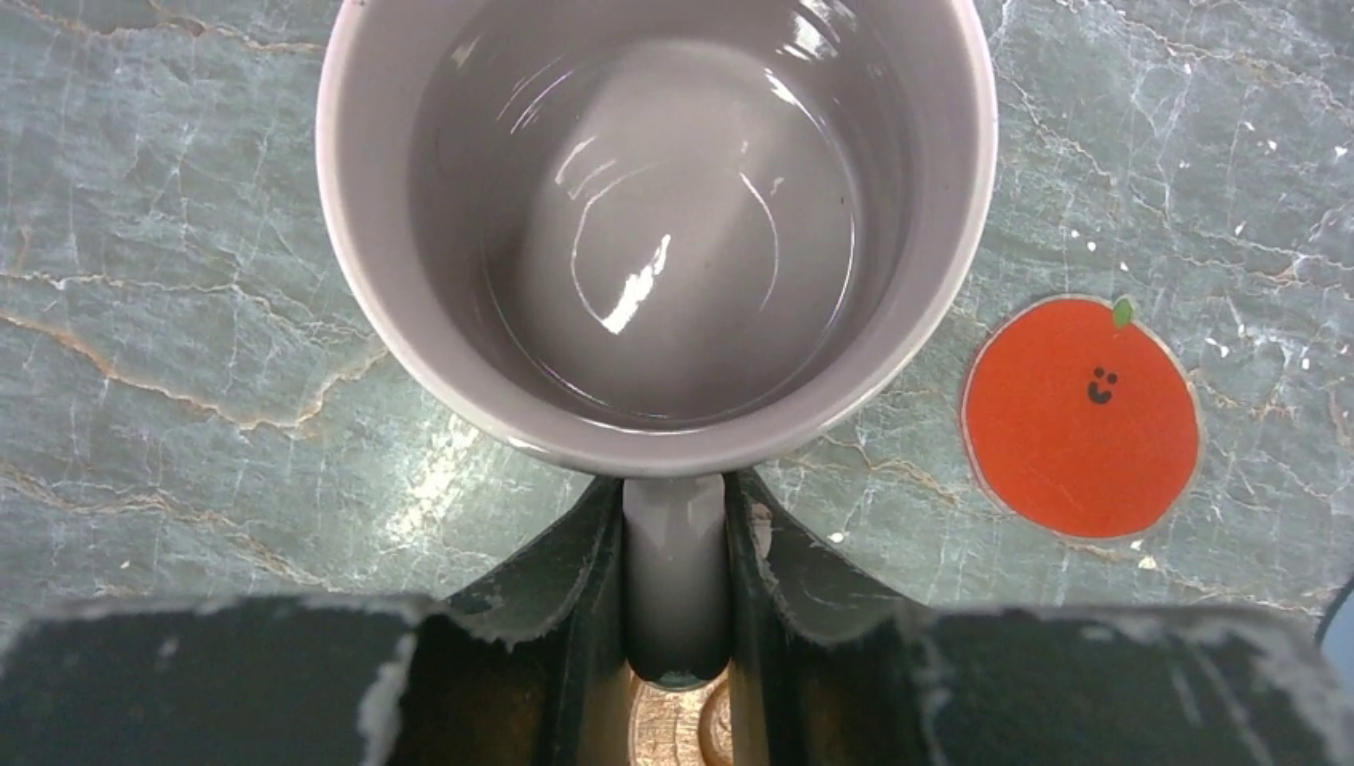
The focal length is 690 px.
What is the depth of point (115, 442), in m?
0.206
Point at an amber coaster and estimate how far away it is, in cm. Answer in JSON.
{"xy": [679, 718], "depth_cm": 21.3}
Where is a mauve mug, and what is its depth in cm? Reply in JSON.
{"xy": [655, 190], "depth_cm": 16.6}
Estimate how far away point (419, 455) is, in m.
0.214
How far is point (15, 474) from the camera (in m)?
0.203
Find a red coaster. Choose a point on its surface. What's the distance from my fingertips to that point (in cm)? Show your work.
Where the fingertips would meet: pixel (679, 471), depth: about 14.9 cm
Red coaster: pixel (1078, 410), depth: about 23.3 cm
Forward = object depth - fingertip depth = 23.3 - 14.9 = 8.4 cm
Right of the fingertips: about 13.4 cm
Down from the fingertips: about -1.0 cm
Total distance = sqrt(forward^2 + right^2 + down^2) = sqrt(8.4^2 + 13.4^2 + (-1.0)^2) = 15.8 cm
